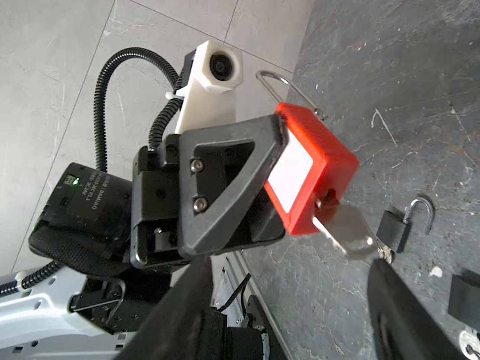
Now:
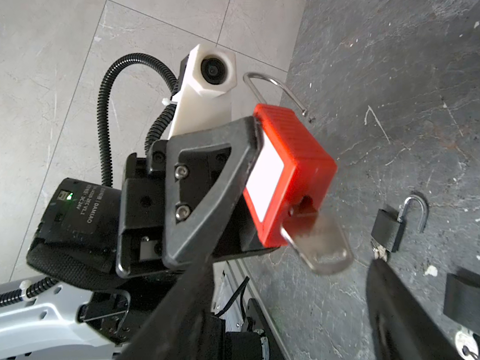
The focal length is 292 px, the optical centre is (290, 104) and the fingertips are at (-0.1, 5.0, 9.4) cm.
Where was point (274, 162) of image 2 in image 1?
[302, 157]
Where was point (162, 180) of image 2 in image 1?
[176, 172]
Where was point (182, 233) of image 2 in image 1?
[201, 224]
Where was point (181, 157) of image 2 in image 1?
[197, 151]
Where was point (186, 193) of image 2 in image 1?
[202, 186]
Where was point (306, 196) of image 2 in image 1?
[331, 190]
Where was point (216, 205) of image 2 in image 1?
[238, 197]
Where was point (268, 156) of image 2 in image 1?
[293, 152]
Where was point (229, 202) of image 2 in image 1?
[250, 194]
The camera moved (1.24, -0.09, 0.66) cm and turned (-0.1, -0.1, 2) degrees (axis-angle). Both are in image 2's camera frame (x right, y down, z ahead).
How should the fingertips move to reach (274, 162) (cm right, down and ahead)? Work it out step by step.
In image 1: (302, 157)
Lens distortion: small
Without the rotation = (302, 157) rotated by (0.1, 0.1, -2) degrees = (304, 156)
Parallax in x = 304 - 274 = 30 px
Pixels from centre = 304 - 290 = 14 px
Depth = (focal length * move right - pixels from centre * move ahead) / parallax = (292 * 1.24 - 14 * 0.66) / 30 = (362.08 - 9.24) / 30 = 352.84 / 30 = 11.8 cm
Right of the camera: about -0.7 cm
Down from the camera: about 2.2 cm
Offset = (right, down, depth) - fingertips = (-0.7, 2.2, 11.8) - (-0.1, 5.0, 9.4) = (-0.6, -2.8, 2.4) cm
Is that point where the fingertips would close? no
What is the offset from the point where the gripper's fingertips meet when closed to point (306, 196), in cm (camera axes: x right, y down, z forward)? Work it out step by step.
In image 1: (331, 190)
Lens distortion: small
Without the rotation = (331, 190) rotated by (0.1, 0.1, -2) degrees = (334, 188)
Parallax in x = 334 - 306 = 28 px
Pixels from centre = 334 - 290 = 44 px
Depth = (focal length * move right - pixels from centre * move ahead) / parallax = (292 * 1.24 - 44 * 0.66) / 28 = (362.08 - 29.04) / 28 = 333.04 / 28 = 11.9 cm
Right of the camera: about 0.6 cm
Down from the camera: about 3.5 cm
Offset = (right, down, depth) - fingertips = (0.6, 3.5, 11.9) - (-0.1, 5.0, 9.4) = (0.7, -1.5, 2.5) cm
Is that point where the fingertips would close? no
